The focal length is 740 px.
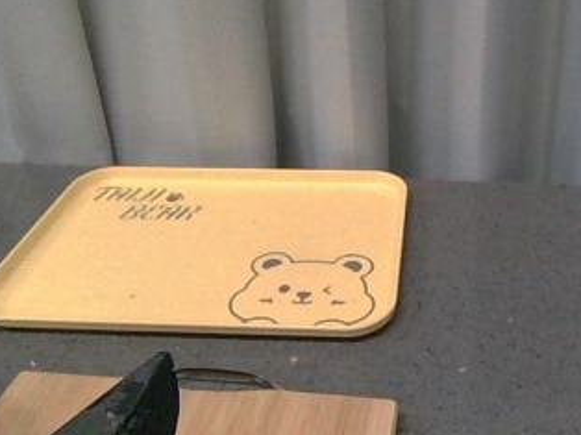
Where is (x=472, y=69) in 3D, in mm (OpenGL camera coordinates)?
(165, 135, -650)

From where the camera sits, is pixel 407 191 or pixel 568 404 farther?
pixel 407 191

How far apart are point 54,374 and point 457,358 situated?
0.260 metres

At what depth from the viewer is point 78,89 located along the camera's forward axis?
0.738 meters

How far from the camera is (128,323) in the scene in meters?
0.541

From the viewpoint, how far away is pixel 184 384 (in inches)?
19.36

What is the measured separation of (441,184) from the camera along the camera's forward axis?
2.303 feet

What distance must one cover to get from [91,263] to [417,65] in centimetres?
33.7

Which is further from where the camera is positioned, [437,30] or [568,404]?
[437,30]

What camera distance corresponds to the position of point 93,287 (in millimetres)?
599

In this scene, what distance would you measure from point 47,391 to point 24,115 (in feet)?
1.160

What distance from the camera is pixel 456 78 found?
0.665 m

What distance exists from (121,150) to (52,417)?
377 millimetres

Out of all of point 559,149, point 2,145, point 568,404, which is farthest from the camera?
point 2,145

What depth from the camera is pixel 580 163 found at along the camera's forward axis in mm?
686

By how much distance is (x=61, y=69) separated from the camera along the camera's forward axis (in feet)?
2.379

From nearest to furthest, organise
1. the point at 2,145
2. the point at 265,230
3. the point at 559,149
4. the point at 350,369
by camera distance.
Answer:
the point at 350,369 → the point at 265,230 → the point at 559,149 → the point at 2,145

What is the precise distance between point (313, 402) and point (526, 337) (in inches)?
6.29

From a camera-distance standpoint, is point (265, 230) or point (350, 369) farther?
point (265, 230)

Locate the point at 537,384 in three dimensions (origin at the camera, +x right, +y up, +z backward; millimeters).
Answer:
(158, -107, -457)

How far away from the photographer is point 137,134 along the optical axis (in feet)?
2.491

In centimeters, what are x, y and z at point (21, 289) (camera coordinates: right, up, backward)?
(-20.5, -5.5, -60.7)

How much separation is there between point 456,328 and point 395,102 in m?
0.285
